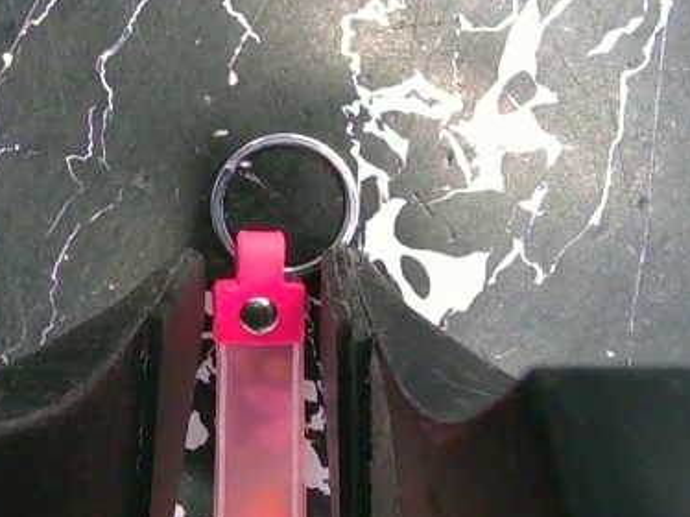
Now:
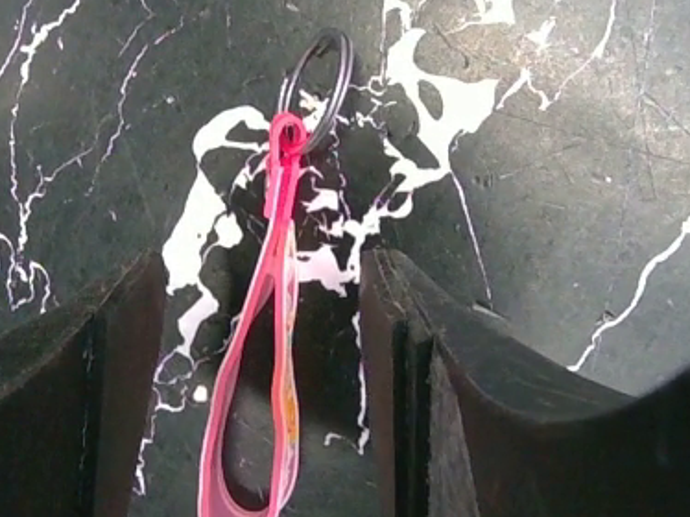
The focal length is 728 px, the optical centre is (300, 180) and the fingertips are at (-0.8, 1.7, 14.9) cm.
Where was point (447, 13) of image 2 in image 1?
[429, 181]
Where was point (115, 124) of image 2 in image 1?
[47, 316]
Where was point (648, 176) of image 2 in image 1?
[650, 348]
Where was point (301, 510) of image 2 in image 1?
out of view
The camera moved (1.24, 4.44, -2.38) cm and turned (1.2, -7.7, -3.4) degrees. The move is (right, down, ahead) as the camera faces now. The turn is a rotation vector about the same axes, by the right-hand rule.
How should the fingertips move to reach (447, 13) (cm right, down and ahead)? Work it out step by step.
Same point in image 1: (429, 181)
Lens distortion: small
Corrected for the turn = (429, 181) rotated by (-1.2, 7.7, 3.4) degrees = (532, 207)
Disparity in y = 207 - 13 = 194 px
Pixels from centre = 207 - 180 = 27 px
Depth = (focal length * move down - pixels from centre * move ahead) / disparity = (728 * 4.44 - 27 * (-2.38)) / 194 = (3232.32 - (-64.26)) / 194 = 3296.58 / 194 = 17.0 cm
Right of the camera = (x - centre x) * depth / focal length = (447 - 300) * 17.0 / 728 = 3.4 cm
Down from the camera = (y - centre y) * depth / focal length = (13 - 180) * 17.0 / 728 = -3.9 cm
From the fingertips = (right, down, depth) - fingertips = (3.4, -3.9, 17.0) - (-0.8, 1.7, 14.9) = (4.2, -5.6, 2.1) cm
Between the fingers? no
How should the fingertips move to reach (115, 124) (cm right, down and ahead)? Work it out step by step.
Same point in image 1: (47, 316)
Lens distortion: small
Corrected for the turn = (47, 316) rotated by (-1.2, 7.7, 3.4) degrees = (144, 315)
Disparity in y = 315 - 124 = 191 px
Pixels from centre = 315 - 180 = 135 px
Depth = (focal length * move down - pixels from centre * move ahead) / disparity = (728 * 4.44 - 135 * (-2.38)) / 191 = (3232.32 - (-321.3)) / 191 = 3553.62 / 191 = 18.6 cm
Right of the camera = (x - centre x) * depth / focal length = (115 - 300) * 18.6 / 728 = -4.7 cm
Down from the camera = (y - centre y) * depth / focal length = (124 - 180) * 18.6 / 728 = -1.4 cm
From the fingertips = (right, down, depth) - fingertips = (-4.7, -1.4, 18.6) - (-0.8, 1.7, 14.9) = (-3.9, -3.1, 3.7) cm
Between the fingers? no
